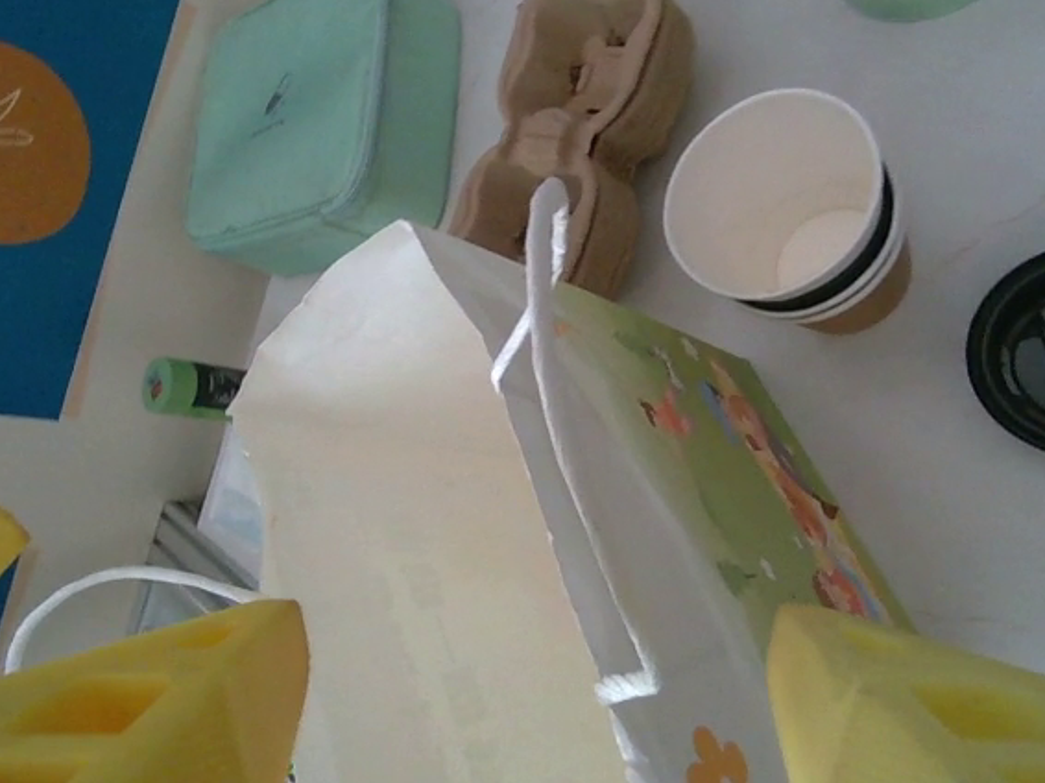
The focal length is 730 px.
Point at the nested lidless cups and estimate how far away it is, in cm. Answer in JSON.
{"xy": [791, 209], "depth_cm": 36.4}
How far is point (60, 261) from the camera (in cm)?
64.3
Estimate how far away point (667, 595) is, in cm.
18.6
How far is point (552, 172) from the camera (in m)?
0.42
